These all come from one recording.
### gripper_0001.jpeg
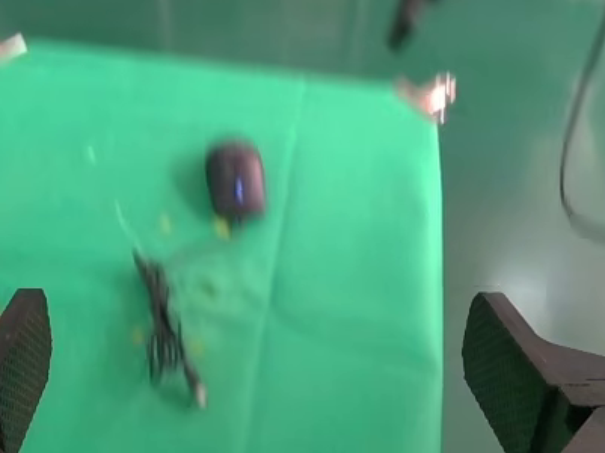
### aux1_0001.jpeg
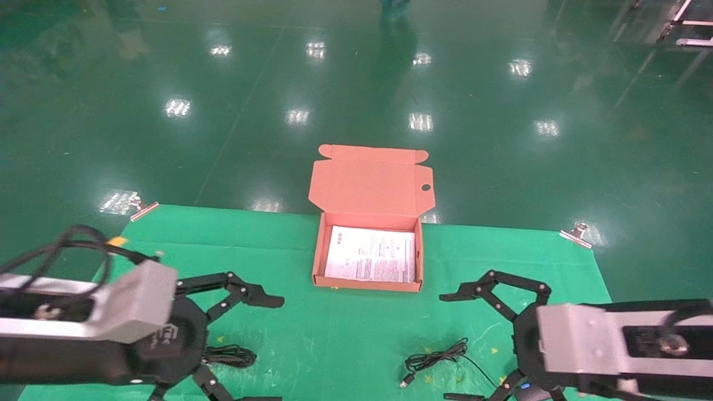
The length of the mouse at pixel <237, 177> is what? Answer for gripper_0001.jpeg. 8.5 centimetres
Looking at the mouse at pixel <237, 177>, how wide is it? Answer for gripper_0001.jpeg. 5.3 centimetres
